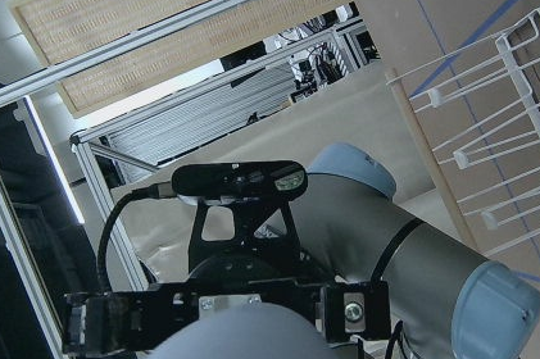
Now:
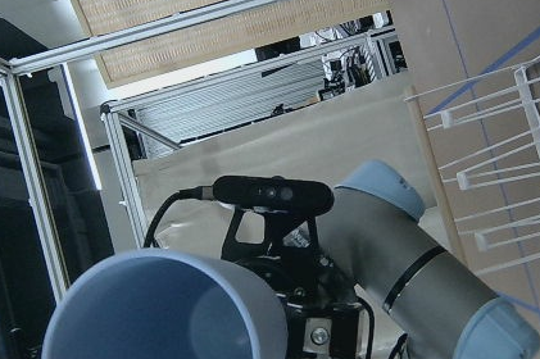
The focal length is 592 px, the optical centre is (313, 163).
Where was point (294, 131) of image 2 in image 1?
[273, 136]
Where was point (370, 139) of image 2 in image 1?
[350, 133]
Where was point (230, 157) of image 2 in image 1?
hidden
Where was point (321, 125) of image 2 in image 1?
[299, 126]
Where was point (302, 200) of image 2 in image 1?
moved
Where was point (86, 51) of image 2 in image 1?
[45, 82]
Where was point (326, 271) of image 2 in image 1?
moved
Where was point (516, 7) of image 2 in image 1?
out of view
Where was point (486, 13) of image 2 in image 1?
out of view
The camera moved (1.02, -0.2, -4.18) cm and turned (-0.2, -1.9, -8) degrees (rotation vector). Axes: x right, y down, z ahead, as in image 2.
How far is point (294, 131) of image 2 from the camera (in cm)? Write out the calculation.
In image 1: (273, 136)
Lens distortion: small
Without the rotation = (273, 136) rotated by (0.2, 1.9, 8) degrees = (297, 130)
Parallax in x = 297 - 294 = 3 px, too small to triangulate
Estimated depth ≈ 195.7 cm
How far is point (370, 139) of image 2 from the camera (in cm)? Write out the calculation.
In image 1: (350, 133)
Lens distortion: small
Without the rotation = (350, 133) rotated by (0.2, 1.9, 8) degrees = (374, 138)
Parallax in x = 374 - 370 = 4 px, too small to triangulate
Estimated depth ≈ 192.0 cm
